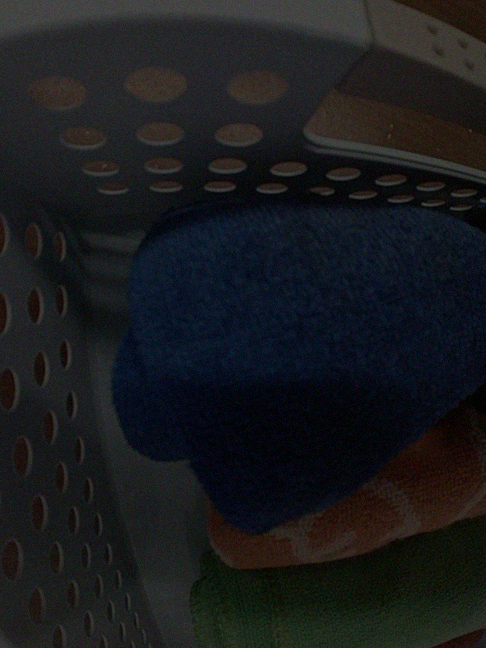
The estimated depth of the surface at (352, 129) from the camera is 12.2cm.
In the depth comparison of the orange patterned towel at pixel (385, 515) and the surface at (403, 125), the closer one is the orange patterned towel at pixel (385, 515).
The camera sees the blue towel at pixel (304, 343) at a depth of 5.7cm.
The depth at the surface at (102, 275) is 10.8cm.
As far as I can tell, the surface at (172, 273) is 5.6cm from the camera.
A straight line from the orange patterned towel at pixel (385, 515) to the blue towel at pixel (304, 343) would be 4.1cm long.
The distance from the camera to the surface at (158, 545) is 12.2cm.
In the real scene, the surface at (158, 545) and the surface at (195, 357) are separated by 12.0cm, point to point.
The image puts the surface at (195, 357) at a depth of 5.5cm.
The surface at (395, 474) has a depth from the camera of 6.1cm.
